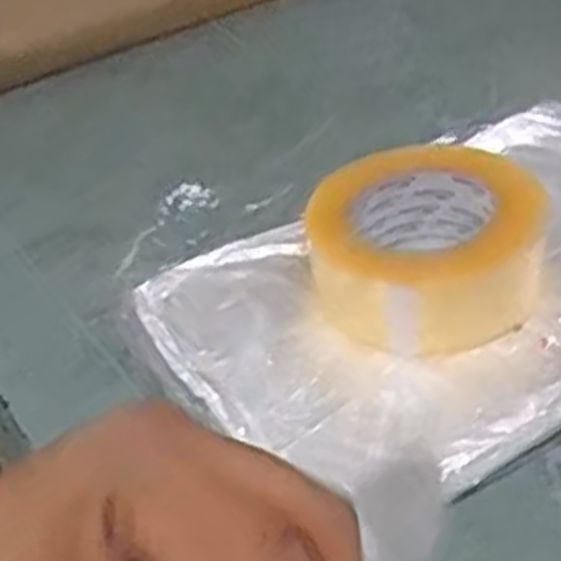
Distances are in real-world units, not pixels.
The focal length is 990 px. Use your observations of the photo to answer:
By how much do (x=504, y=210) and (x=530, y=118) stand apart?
17.2 centimetres

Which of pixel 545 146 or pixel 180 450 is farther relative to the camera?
pixel 545 146

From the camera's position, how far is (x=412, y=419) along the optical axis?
0.489 metres

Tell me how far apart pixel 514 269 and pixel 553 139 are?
0.552 feet

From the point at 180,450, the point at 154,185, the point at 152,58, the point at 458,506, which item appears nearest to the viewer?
the point at 180,450

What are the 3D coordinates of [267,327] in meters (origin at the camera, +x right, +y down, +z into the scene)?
(-0.007, 0.027, 0.564)

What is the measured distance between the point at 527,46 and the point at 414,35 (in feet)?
0.337

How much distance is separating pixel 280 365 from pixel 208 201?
0.183 meters

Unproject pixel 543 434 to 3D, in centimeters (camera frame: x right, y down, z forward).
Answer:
(13.2, 7.7, 48.7)

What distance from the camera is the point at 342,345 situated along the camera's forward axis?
1.777 ft

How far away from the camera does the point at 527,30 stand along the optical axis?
0.901 meters

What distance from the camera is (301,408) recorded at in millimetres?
505

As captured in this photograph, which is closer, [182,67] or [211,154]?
[211,154]

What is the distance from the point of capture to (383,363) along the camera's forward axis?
1.733ft

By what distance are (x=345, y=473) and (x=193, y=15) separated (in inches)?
24.73

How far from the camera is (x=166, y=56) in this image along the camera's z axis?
3.076 feet

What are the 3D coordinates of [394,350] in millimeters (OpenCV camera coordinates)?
(62, 38, 533)

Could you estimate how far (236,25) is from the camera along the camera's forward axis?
95.0 centimetres

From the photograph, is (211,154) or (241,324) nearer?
(241,324)

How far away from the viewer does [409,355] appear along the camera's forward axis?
531mm

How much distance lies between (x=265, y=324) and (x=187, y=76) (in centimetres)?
38.8

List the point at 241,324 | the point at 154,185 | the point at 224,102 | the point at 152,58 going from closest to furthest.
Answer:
1. the point at 241,324
2. the point at 154,185
3. the point at 224,102
4. the point at 152,58

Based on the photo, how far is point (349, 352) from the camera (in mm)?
537
